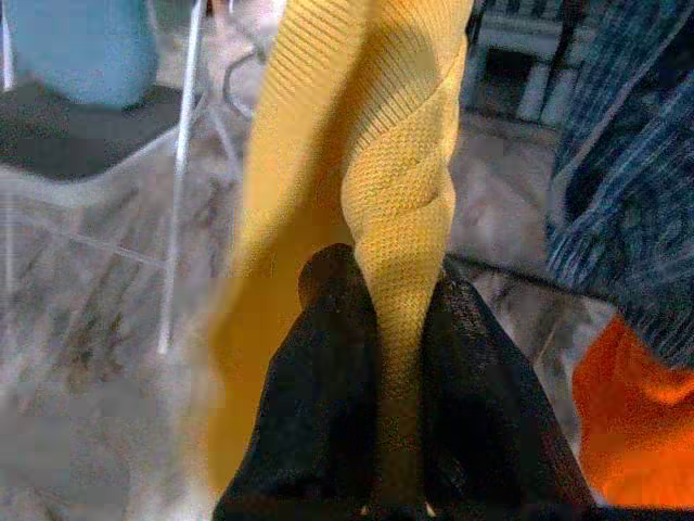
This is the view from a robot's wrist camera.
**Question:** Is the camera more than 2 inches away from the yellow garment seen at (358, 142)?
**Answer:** yes

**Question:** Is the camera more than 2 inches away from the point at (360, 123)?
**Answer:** yes

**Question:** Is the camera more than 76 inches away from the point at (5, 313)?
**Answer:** no

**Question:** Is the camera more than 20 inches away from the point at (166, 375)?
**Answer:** yes

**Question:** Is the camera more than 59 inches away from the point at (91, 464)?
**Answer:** no

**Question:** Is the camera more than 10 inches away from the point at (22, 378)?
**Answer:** yes

